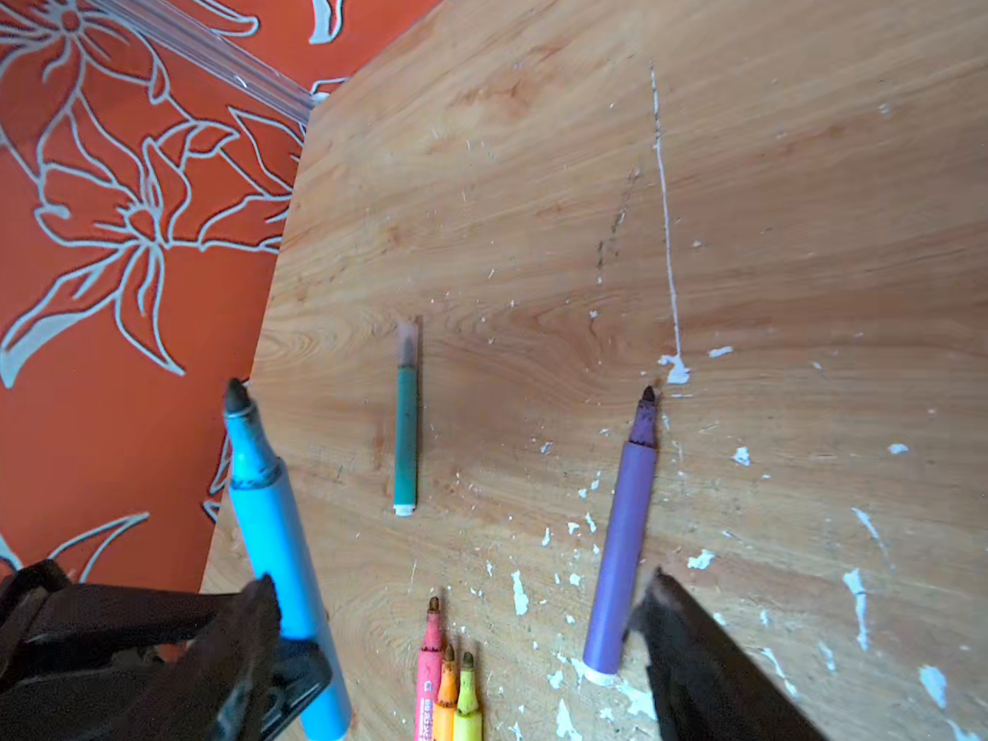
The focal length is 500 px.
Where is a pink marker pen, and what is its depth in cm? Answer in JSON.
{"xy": [430, 656], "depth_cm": 28.6}
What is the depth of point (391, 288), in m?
0.44
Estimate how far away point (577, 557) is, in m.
0.25
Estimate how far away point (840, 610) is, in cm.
17.2
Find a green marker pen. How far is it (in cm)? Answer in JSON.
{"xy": [406, 422], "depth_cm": 36.2}
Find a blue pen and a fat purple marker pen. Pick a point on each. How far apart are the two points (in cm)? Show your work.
Blue pen: at (264, 500), depth: about 12.9 cm
Fat purple marker pen: at (642, 456), depth: about 22.7 cm
Offset in the image plane: about 13.5 cm
Depth offset = 22.7 - 12.9 = 9.8 cm
Total distance = sqrt(offset in the image plane^2 + depth offset^2) = sqrt(13.5^2 + 9.8^2) = 16.7 cm
